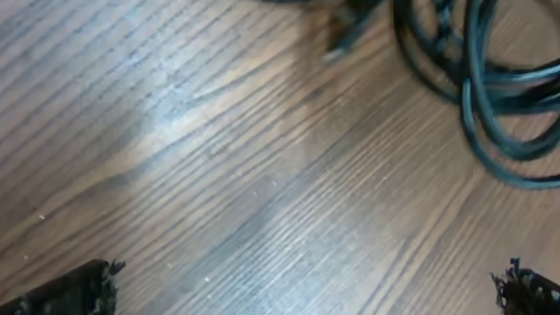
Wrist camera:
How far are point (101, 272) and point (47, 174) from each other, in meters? 0.128
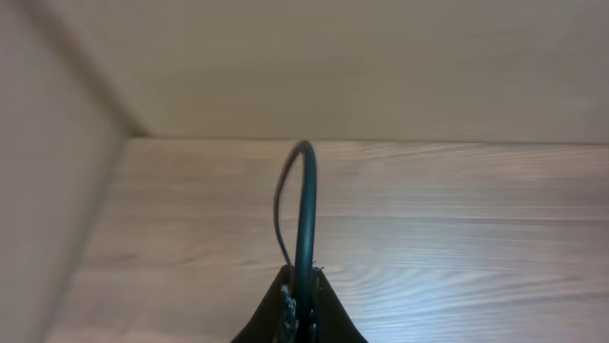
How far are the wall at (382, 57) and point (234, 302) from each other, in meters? 0.451
